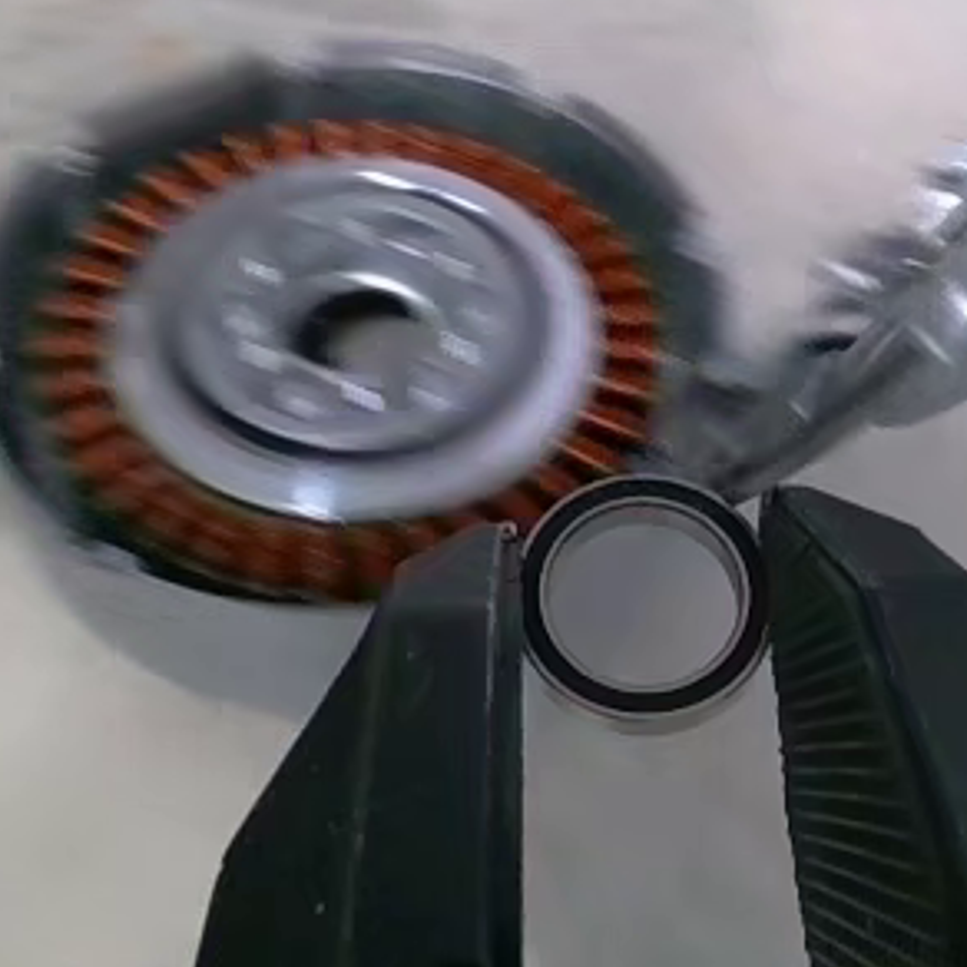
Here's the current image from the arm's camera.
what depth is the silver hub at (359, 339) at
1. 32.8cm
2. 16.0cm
2
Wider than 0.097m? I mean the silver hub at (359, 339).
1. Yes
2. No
2
